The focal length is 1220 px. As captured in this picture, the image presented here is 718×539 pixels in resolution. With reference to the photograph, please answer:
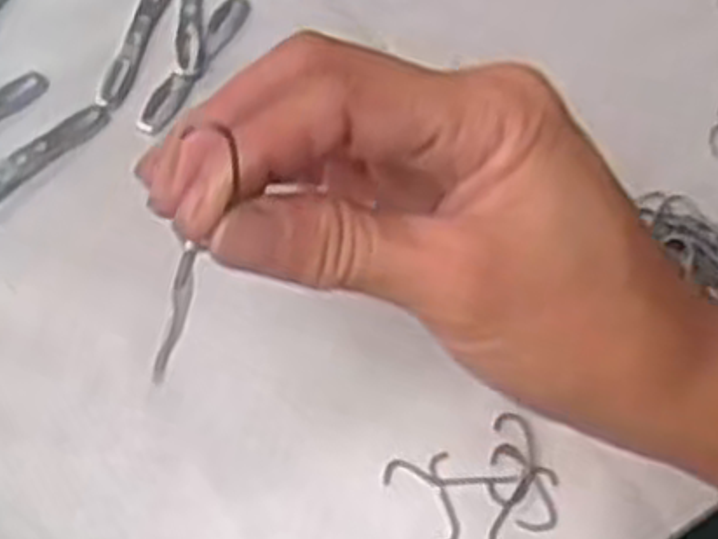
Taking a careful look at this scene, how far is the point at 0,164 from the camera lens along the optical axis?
43.6 cm

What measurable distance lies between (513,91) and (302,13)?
24.1 centimetres

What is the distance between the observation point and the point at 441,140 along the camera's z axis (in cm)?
25.4

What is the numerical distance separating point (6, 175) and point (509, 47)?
0.203 m

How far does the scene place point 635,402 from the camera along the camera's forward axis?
26.7 cm

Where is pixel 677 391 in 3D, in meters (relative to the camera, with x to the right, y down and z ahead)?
(0.066, 0.026, 0.270)

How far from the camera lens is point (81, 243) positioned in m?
0.431

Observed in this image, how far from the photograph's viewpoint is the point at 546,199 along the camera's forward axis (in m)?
0.253

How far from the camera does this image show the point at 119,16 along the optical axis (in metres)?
0.475

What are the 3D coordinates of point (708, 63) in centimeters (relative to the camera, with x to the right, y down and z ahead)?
(13.3, -8.0, 49.4)

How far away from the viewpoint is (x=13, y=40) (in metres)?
0.462

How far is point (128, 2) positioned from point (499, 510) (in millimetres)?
240

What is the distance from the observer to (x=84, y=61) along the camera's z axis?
461 mm

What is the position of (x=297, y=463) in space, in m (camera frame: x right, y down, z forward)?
(-0.021, 0.065, 0.410)

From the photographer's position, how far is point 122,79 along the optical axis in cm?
45.8
